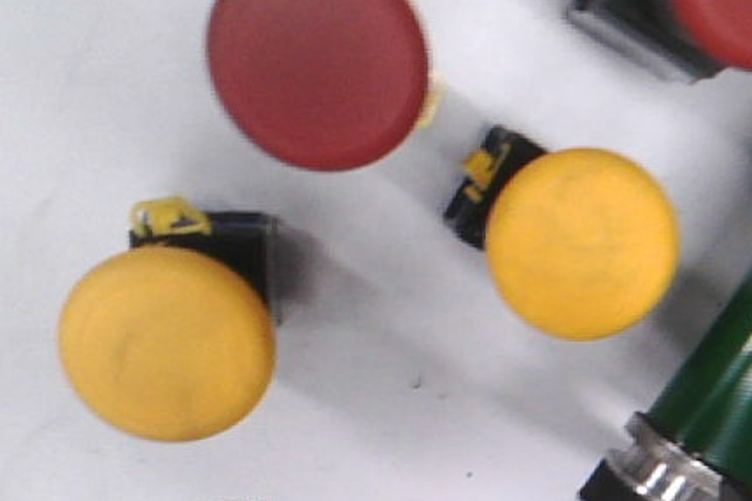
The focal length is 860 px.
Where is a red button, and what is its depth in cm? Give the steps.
Pixel: (318, 56)
Endpoints: (211, 73), (428, 73)
Apparent size = 428 − 211 = 217 px
Real size ≈ 3.7 cm
Distance = focal length × real size / apparent size = 860 × 3.7 / 217 = 14.7 cm
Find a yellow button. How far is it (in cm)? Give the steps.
Pixel: (165, 331)
Endpoints: (167, 247), (167, 440)
Apparent size = 440 − 247 = 193 px
Real size ≈ 3.7 cm
Distance = focal length × real size / apparent size = 860 × 3.7 / 193 = 16.5 cm
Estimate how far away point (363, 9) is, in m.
0.147
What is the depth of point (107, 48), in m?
0.211
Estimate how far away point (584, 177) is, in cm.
16.2
